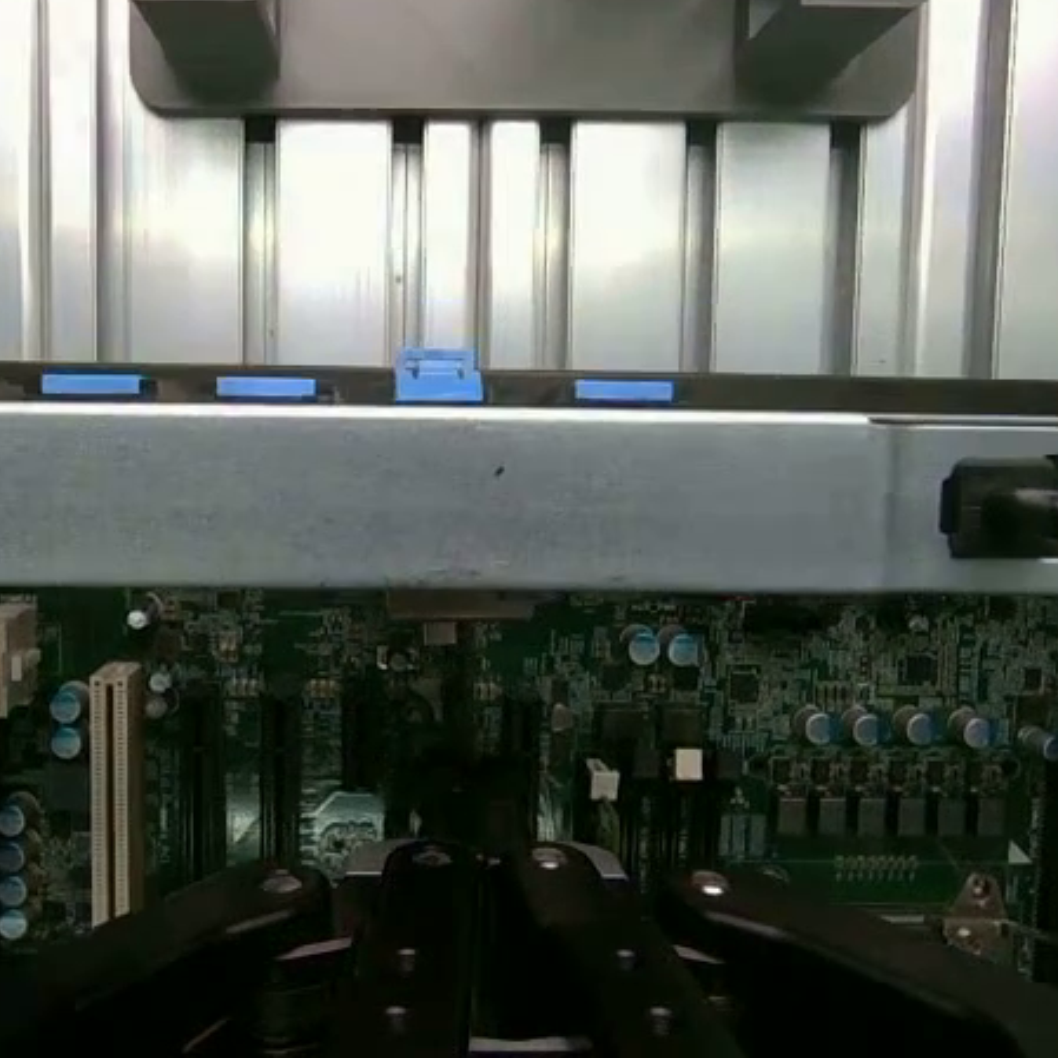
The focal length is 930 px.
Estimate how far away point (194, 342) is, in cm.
25.2
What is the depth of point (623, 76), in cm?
24.6
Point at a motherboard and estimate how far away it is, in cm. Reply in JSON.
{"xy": [851, 750], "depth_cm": 24.0}
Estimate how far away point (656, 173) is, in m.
0.251
